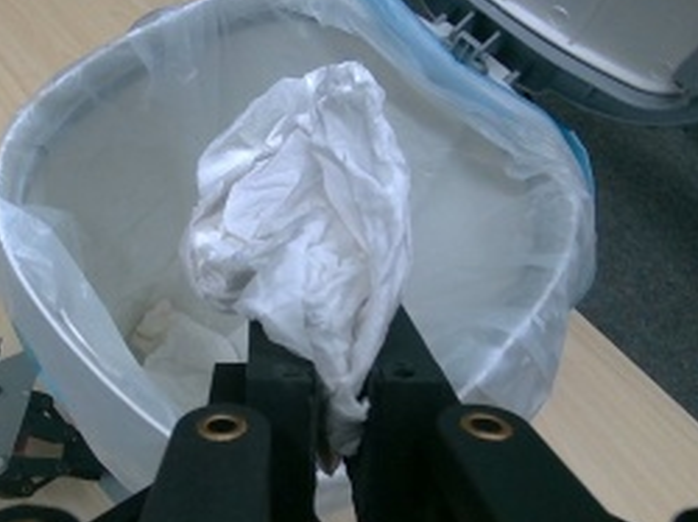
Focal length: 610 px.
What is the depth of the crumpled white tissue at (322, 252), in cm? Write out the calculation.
Actual size ≈ 3.8 cm
Opposite edges: (190, 219), (407, 273)
Size in pixels = √((407 − 190)² + (273 − 219)²) = 224 px
Distance from the camera = focal length × actual size / size in pixels = 610 × 3.8 / 224 = 10.3 cm
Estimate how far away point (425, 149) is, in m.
0.288
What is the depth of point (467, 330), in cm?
21.3
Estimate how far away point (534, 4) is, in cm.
23.3
